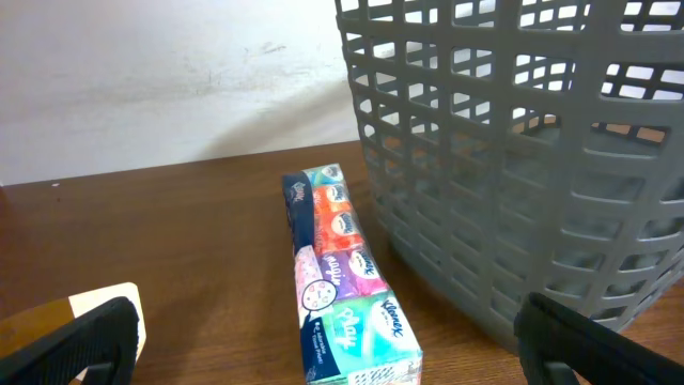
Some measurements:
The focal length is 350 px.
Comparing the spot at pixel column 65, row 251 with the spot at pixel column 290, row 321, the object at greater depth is the spot at pixel column 65, row 251.
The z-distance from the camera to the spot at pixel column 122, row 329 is 3 inches.
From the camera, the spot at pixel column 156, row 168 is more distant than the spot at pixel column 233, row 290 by 11 inches.
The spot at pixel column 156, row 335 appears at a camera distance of 12 inches.
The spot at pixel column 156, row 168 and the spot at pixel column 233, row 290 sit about 15 inches from each other.
